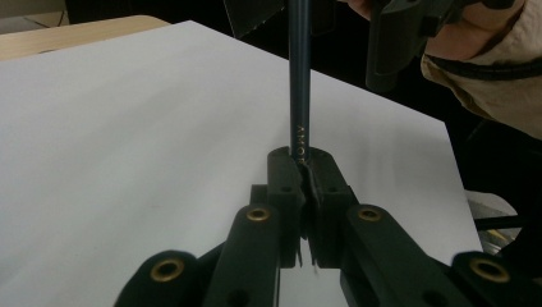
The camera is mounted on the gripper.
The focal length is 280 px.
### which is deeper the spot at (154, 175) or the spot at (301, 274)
The spot at (154, 175) is further.

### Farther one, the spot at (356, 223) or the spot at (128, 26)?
Looks like the spot at (128, 26).

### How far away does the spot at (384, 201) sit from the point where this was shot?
I'd estimate 269mm.

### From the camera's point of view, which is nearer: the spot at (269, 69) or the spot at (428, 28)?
That's the spot at (428, 28).

